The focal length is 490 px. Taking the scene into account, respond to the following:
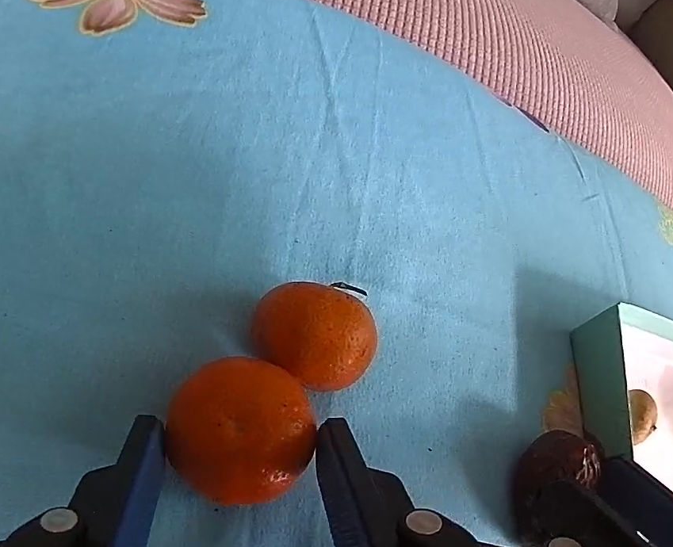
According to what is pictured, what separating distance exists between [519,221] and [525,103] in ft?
0.533

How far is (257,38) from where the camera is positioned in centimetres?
20.9

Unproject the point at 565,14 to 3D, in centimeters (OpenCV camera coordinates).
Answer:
(28.5, -30.1, 47.2)

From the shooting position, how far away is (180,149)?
0.162m

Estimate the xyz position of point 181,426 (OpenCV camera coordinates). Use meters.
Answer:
(-0.036, 0.036, 0.106)

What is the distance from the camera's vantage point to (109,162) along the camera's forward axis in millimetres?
148

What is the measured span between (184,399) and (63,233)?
0.218 ft

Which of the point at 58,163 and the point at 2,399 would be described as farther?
the point at 58,163

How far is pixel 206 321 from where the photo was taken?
140 millimetres

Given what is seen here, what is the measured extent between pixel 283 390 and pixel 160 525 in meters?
0.049

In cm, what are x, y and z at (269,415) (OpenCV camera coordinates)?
(-1.5, 3.3, 10.9)

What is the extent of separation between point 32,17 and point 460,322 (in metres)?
0.222

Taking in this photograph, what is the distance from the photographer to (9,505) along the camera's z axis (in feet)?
0.298

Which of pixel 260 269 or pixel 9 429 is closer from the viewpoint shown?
pixel 9 429

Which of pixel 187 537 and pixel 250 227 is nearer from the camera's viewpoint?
pixel 187 537

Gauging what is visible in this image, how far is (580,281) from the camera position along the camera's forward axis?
0.234m

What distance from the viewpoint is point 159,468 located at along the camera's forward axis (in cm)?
10.0

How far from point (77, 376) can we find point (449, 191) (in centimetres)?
16.9

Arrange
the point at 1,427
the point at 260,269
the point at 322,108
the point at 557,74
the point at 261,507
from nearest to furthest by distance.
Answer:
the point at 1,427, the point at 261,507, the point at 260,269, the point at 322,108, the point at 557,74

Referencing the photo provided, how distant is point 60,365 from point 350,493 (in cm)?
8.5

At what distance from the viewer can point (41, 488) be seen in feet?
0.319

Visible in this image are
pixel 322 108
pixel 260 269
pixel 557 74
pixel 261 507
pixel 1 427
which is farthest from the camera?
pixel 557 74

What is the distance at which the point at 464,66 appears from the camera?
328 millimetres
